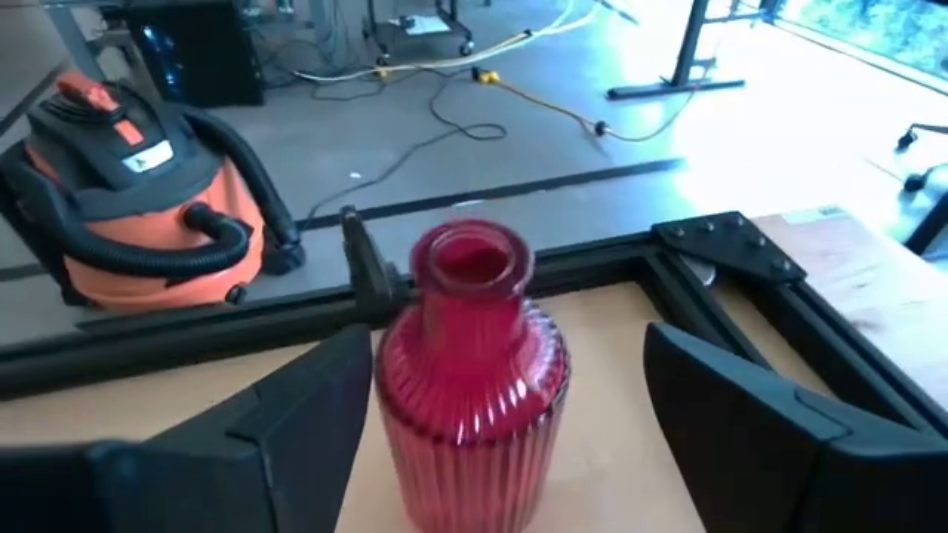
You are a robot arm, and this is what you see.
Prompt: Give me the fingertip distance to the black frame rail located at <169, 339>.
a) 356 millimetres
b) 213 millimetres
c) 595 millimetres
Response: b) 213 millimetres

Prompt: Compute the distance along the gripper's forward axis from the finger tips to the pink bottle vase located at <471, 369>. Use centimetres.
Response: 1.1 centimetres

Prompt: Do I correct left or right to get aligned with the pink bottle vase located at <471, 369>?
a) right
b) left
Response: b) left

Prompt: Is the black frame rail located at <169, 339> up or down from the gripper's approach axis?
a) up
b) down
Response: b) down

